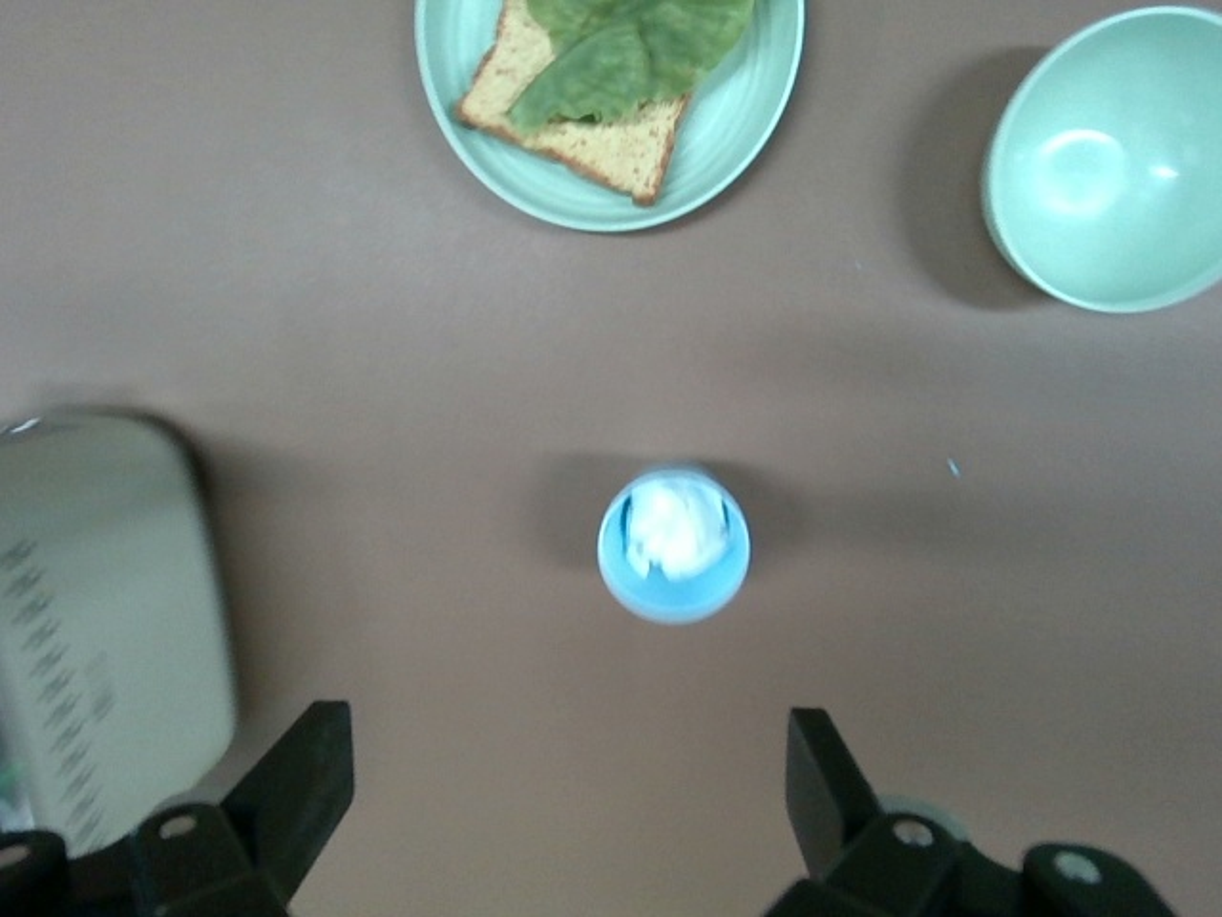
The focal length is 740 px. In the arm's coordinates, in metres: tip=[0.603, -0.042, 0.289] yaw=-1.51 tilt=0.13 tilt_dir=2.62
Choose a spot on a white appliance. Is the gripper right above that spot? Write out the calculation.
White appliance: at (96, 631)
Going straight down, the gripper lands at: (630, 491)
Error right in the picture ~ -0.270 m
Error up in the picture ~ -0.058 m
Picture right, in the arm's axes = (cos(yaw), sin(yaw)) = (cos(-1.51), sin(-1.51)) = (0.061, -0.998)
Picture up, in the arm's axes = (-sin(yaw), cos(yaw)) = (0.998, 0.061)
Move = error right * picture right + error up * picture up = -0.270 * (0.061, -0.998) + (-0.058) * (0.998, 0.061) = (-0.074, 0.266) m
New position = tip + move = (0.603, -0.042) + (-0.074, 0.266) = (0.529, 0.224) m
Length of the move = sqrt((-0.074)**2 + 0.266**2) = 0.276 m
Lined up (within 0.02 m)? 0.276 >= 0.02, so no
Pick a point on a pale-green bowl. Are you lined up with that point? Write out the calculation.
Pale-green bowl: at (1117, 165)
Going straight down, the gripper lands at: (630, 491)
Error right in the picture ~ 0.256 m
Error up in the picture ~ 0.170 m
Picture right, in the arm's axes = (cos(yaw), sin(yaw)) = (cos(-1.51), sin(-1.51)) = (0.061, -0.998)
Picture up, in the arm's axes = (-sin(yaw), cos(yaw)) = (0.998, 0.061)
Move = error right * picture right + error up * picture up = 0.256 * (0.061, -0.998) + 0.170 * (0.998, 0.061) = (0.185, -0.245) m
New position = tip + move = (0.603, -0.042) + (0.185, -0.245) = (0.788, -0.287) m
Length of the move = sqrt(0.185**2 + (-0.245)**2) = 0.307 m
Lined up (within 0.02 m)? 0.307 >= 0.02, so no
